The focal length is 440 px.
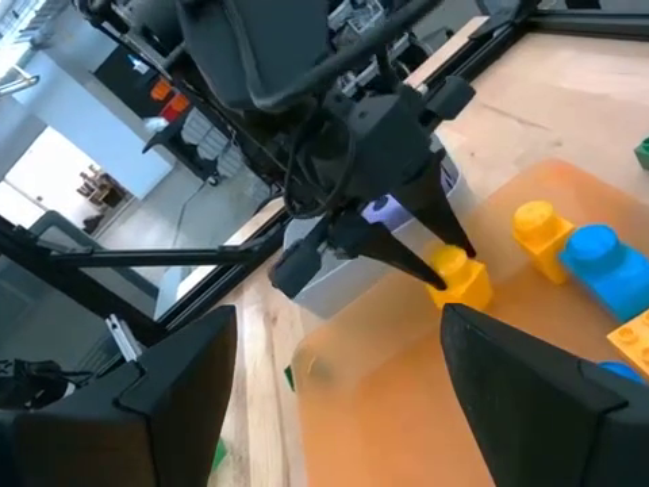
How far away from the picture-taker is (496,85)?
56.7 cm

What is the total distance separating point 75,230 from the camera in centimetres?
111.6

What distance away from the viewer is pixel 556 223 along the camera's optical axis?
0.304m

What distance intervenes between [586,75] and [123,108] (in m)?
4.889

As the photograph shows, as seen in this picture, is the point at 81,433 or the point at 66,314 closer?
the point at 81,433

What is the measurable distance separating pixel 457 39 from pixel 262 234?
450 millimetres

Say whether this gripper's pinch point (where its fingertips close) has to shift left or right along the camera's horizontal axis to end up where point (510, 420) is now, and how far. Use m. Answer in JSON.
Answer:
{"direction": "right", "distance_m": 0.030}

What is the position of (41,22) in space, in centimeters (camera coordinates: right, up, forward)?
(-280.8, 219.1, 410.5)

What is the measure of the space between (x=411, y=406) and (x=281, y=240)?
388 mm

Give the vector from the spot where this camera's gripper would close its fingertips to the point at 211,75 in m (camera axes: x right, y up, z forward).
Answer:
(-0.056, 0.099, 0.093)

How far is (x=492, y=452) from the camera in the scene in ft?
0.279

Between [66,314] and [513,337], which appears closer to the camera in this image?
[513,337]

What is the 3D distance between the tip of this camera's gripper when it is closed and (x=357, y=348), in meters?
0.279

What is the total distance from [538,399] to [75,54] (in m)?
5.314

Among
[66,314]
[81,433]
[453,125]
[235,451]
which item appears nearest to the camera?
[81,433]

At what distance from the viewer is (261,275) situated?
0.667 m

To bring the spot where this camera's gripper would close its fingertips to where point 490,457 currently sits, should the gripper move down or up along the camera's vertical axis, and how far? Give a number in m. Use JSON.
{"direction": "down", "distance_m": 0.023}

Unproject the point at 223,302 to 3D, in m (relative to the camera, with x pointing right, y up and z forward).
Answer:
(-0.163, -0.095, 0.692)

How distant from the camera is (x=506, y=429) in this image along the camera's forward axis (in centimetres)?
8.0

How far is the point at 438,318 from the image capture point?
37.8cm

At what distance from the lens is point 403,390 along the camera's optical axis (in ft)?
1.165

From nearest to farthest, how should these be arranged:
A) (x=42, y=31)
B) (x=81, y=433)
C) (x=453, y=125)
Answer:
(x=81, y=433)
(x=453, y=125)
(x=42, y=31)

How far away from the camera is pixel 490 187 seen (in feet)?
1.472

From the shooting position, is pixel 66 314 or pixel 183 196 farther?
pixel 183 196

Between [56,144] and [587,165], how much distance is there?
16.607 feet

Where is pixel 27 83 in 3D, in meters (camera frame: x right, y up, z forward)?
(-2.966, 1.601, 4.130)

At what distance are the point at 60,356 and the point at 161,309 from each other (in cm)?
39.2
